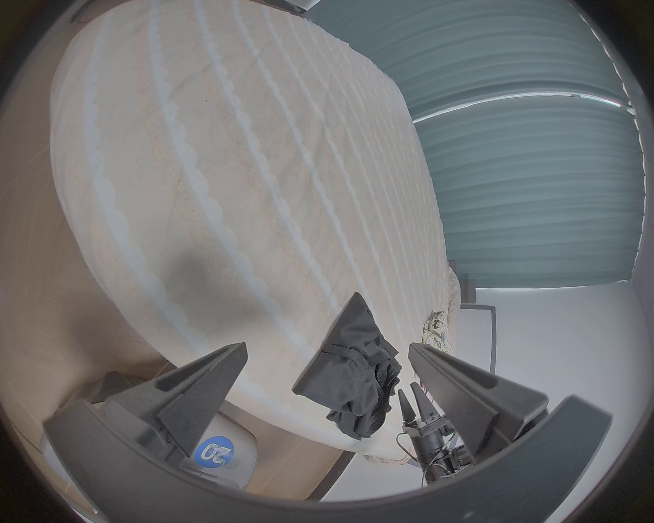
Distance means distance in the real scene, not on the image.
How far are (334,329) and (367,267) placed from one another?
137mm

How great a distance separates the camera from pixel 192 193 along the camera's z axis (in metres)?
0.124

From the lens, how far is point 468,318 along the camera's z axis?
4.407 ft

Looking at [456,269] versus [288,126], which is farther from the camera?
[456,269]

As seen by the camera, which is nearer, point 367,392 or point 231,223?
point 231,223

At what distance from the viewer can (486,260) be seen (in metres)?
1.410

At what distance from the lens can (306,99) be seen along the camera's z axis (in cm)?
22.5

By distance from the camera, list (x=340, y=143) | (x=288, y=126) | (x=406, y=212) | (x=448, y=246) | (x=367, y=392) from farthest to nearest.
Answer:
(x=448, y=246) > (x=406, y=212) > (x=340, y=143) > (x=367, y=392) > (x=288, y=126)

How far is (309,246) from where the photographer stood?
8.84 inches

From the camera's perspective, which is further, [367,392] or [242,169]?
[367,392]

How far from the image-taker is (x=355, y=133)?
1.080ft

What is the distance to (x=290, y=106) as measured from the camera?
0.201m

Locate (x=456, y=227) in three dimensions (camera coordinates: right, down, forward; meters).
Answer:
(1.231, -0.324, 1.422)

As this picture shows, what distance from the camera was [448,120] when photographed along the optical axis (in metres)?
0.951

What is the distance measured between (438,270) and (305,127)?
1.032m

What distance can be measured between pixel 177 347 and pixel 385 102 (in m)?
0.900

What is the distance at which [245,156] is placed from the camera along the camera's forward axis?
0.160m

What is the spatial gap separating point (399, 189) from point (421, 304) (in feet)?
1.414

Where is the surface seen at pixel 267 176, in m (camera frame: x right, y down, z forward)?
(-0.066, -0.095, 0.180)

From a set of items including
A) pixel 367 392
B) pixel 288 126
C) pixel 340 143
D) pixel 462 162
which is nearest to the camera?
pixel 288 126

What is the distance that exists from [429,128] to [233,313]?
1.708 m

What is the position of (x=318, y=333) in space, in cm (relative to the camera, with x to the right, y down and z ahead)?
(-1.1, 9.7, 22.8)
